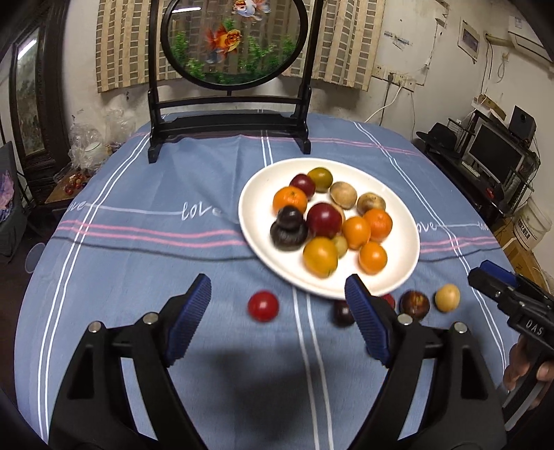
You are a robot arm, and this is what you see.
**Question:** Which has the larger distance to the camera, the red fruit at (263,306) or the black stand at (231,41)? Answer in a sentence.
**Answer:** Of the red fruit at (263,306) and the black stand at (231,41), the more distant from the viewpoint is the black stand.

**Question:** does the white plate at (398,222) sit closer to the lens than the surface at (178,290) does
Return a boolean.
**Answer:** False

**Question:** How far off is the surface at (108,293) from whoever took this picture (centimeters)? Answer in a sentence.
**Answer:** Relative to the camera, the surface at (108,293) sits at a depth of 17.7cm.

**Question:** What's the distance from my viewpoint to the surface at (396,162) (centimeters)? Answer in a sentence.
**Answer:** The camera sees the surface at (396,162) at a depth of 46.1cm.

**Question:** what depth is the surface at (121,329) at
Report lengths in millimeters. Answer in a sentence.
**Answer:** Measured from the camera, the surface at (121,329) is 63mm away.

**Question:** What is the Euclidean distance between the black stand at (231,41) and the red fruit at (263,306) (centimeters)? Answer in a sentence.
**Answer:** The 3D distance between the black stand at (231,41) and the red fruit at (263,306) comes to 46.2cm.

